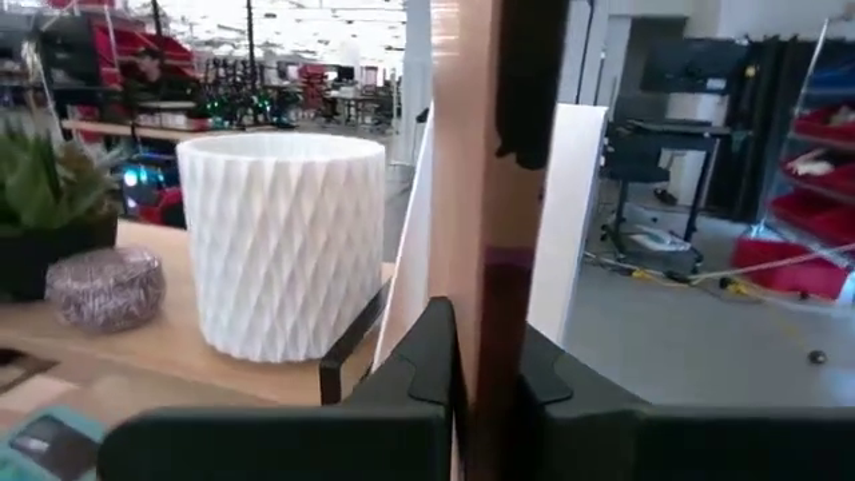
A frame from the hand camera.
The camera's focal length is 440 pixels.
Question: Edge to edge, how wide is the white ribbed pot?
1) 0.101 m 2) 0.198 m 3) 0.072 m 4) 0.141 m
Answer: 1

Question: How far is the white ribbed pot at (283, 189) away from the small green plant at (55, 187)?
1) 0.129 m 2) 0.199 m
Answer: 2

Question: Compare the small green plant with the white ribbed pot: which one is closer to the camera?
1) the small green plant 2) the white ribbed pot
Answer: 2

